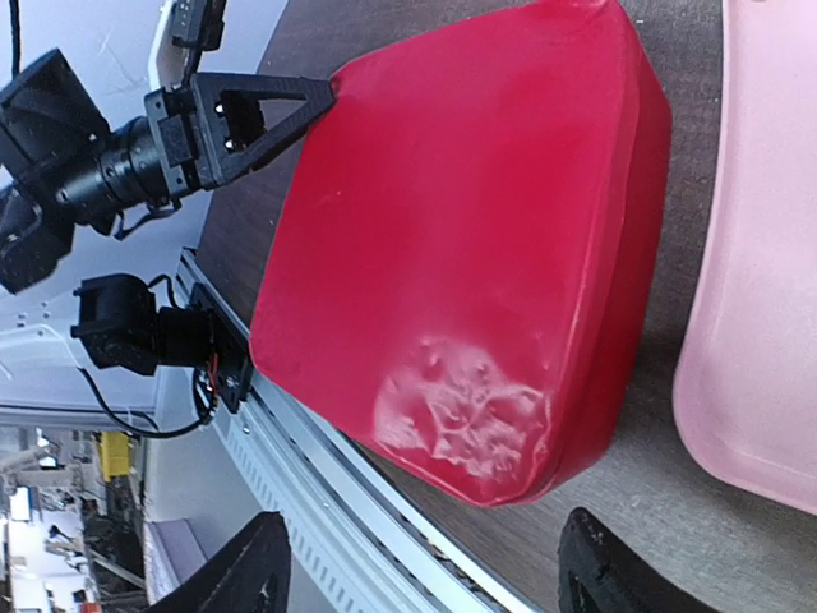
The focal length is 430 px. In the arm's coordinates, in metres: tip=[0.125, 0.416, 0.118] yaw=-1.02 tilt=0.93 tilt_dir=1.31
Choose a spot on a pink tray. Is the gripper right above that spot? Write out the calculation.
Pink tray: at (747, 369)
Spot straight below the gripper: (504, 504)
Gap right in the image ~ 0.069 m
Gap up in the image ~ 0.035 m
Image right, in the arm's axes = (cos(yaw), sin(yaw)) = (cos(-1.02), sin(-1.02)) = (0.523, -0.852)
Image up, in the arm's axes = (-sin(yaw), cos(yaw)) = (0.852, 0.523)
Move = gap right * image right + gap up * image up = 0.069 * (0.523, -0.852) + 0.035 * (0.852, 0.523) = (0.066, -0.040) m
New position = tip + move = (0.125, 0.416) + (0.066, -0.040) = (0.191, 0.376) m
Distance to move = sqrt(0.066**2 + (-0.040)**2) = 0.077 m
Lined up (within 0.02 m)? 0.077 >= 0.02, so no
